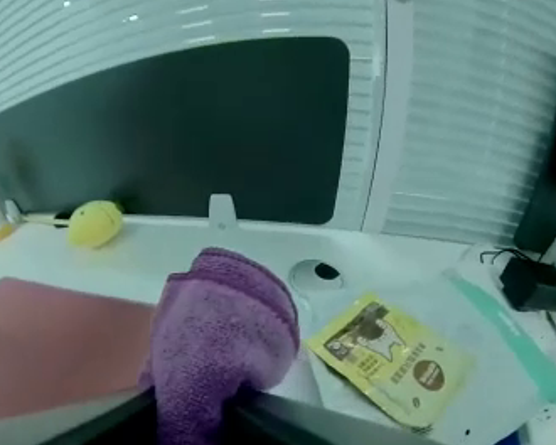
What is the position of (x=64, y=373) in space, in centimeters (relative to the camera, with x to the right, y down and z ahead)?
(-18.8, 13.7, 15.2)

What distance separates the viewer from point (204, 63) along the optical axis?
0.282 m

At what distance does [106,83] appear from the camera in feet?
0.943

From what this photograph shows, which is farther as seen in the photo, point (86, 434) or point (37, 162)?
point (37, 162)

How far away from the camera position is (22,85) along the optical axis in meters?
0.312

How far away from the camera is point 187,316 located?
0.088 metres

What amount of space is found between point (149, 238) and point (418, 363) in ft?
1.204

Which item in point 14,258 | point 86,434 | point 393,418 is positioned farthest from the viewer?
point 14,258

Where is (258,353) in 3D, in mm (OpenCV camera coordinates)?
(-5, 49, 89)

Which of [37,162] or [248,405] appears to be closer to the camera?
[248,405]

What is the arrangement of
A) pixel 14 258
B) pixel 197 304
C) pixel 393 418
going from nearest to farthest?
1. pixel 197 304
2. pixel 393 418
3. pixel 14 258

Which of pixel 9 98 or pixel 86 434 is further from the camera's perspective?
pixel 9 98

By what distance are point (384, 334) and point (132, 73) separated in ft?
1.302

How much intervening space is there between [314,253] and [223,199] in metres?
0.148

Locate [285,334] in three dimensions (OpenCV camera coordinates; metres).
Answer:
(0.005, 0.044, 0.098)

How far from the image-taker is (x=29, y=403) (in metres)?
0.116

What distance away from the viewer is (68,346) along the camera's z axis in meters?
0.178

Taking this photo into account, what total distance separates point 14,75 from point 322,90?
0.551 m

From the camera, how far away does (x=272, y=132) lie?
32.3cm

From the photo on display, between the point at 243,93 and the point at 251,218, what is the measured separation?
0.563 ft

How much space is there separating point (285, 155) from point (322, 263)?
14.3 centimetres

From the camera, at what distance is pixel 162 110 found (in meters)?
0.311

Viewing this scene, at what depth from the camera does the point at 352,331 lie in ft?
0.608
